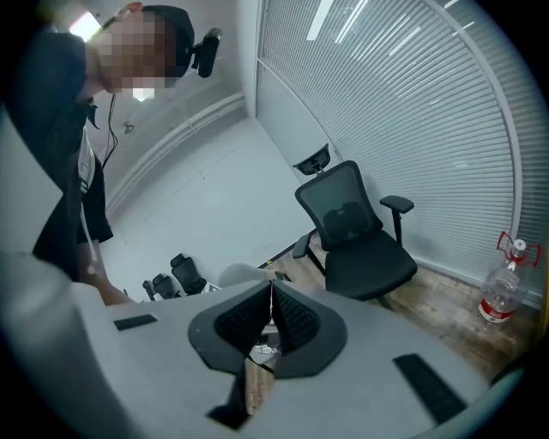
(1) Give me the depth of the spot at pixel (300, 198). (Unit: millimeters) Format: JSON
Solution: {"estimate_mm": 1073}
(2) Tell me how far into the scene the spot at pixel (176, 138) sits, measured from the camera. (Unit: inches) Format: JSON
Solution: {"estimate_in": 67.0}
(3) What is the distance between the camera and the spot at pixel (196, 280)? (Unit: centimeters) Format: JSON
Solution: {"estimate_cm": 204.9}
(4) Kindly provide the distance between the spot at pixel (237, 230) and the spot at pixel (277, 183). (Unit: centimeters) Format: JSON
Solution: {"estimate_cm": 113.0}
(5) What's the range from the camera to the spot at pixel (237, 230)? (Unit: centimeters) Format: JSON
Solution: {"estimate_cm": 231.3}
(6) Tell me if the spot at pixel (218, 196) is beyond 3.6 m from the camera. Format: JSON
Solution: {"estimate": false}
